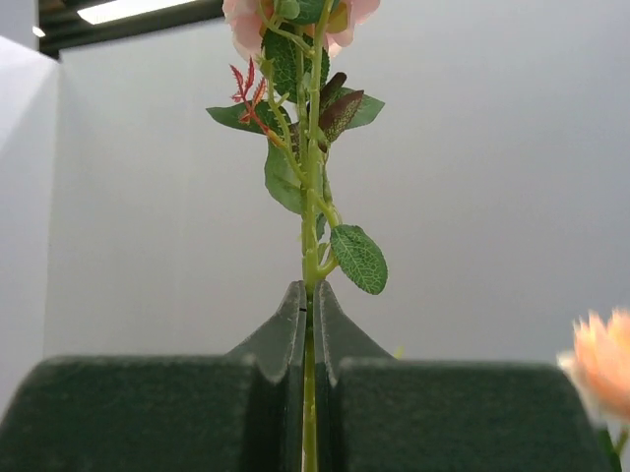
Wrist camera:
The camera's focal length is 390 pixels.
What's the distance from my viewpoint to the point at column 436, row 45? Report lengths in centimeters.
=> About 56.5 centimeters.
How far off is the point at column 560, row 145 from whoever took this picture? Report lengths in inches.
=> About 19.8 inches.
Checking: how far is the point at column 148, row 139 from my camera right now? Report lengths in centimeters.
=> About 78.2 centimeters.
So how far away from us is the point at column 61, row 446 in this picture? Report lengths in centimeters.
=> About 3.0 centimeters.
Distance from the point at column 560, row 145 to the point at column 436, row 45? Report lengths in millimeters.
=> About 225 millimeters.
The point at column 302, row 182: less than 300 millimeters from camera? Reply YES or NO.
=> YES.
